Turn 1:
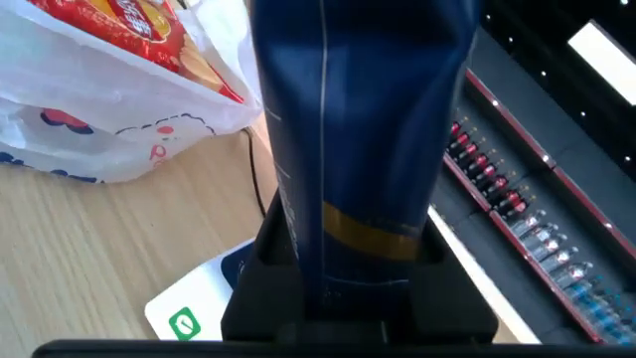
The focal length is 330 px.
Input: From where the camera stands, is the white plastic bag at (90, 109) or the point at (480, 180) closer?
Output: white plastic bag at (90, 109)
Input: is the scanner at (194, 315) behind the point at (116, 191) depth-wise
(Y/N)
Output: N.
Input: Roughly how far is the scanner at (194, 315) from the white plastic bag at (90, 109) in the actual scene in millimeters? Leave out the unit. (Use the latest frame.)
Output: 143
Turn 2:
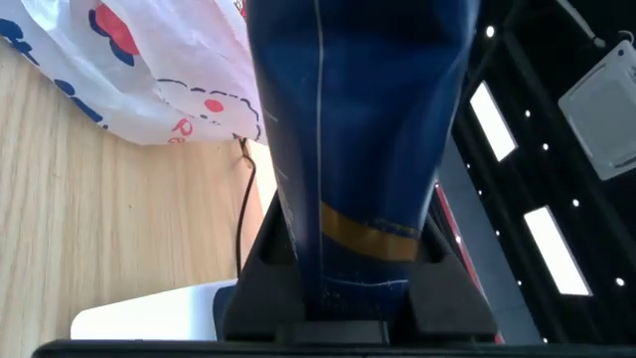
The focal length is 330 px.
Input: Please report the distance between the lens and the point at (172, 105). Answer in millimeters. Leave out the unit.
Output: 190
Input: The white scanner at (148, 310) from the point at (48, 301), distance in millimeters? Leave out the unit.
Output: 40
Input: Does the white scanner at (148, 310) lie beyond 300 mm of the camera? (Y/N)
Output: N.
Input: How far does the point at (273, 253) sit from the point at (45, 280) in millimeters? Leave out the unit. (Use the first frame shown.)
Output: 172
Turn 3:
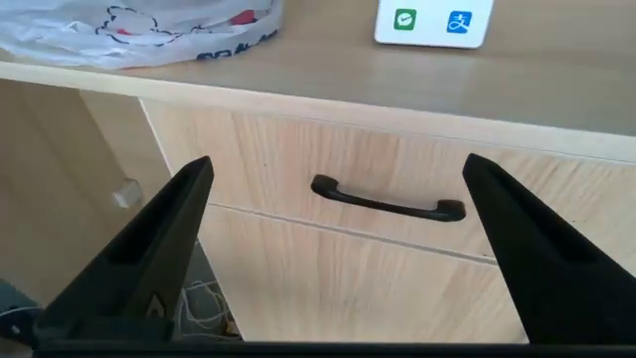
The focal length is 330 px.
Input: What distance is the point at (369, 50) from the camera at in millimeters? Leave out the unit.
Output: 302
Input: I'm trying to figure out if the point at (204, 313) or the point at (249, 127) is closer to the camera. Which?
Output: point at (249, 127)
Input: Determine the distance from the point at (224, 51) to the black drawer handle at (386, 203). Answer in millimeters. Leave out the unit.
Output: 199
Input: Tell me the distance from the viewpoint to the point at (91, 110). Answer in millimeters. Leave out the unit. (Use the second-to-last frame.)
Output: 169
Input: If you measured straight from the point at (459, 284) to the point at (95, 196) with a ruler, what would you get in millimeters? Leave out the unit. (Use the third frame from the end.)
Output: 256
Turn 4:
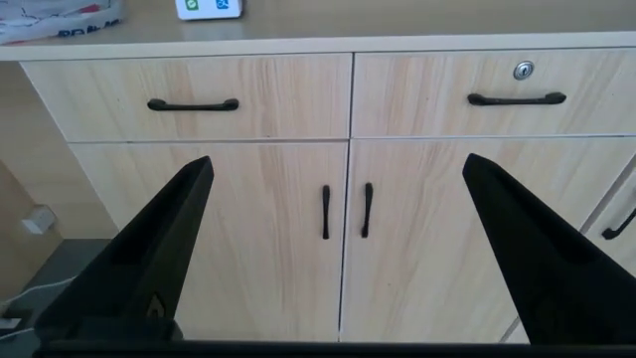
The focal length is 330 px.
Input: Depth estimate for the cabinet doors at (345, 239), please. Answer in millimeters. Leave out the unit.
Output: 650
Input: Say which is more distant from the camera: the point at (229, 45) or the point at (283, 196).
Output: point at (283, 196)
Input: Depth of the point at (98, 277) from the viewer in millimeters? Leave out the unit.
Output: 69
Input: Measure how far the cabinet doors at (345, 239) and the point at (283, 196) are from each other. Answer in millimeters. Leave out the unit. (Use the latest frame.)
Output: 162
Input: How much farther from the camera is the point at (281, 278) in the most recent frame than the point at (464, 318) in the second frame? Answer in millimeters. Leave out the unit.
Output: 669
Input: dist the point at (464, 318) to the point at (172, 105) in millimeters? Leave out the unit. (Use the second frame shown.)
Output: 182
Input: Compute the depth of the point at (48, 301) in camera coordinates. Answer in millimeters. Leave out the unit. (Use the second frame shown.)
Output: 133
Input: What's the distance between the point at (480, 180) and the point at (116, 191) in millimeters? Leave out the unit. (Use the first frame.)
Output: 1827
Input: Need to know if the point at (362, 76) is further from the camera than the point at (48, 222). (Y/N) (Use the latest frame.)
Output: N.
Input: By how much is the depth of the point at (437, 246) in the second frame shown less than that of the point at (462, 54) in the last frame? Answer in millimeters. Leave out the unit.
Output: 333
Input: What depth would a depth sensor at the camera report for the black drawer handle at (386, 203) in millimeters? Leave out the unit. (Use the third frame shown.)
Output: 301
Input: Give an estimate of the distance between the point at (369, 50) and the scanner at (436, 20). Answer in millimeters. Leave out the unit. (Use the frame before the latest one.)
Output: 60
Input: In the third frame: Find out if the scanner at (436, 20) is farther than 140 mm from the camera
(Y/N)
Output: Y.
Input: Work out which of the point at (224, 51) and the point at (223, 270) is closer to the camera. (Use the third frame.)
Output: point at (224, 51)
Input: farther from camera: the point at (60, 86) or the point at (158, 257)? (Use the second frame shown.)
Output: point at (158, 257)
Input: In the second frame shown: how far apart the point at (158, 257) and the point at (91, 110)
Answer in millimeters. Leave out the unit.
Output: 98
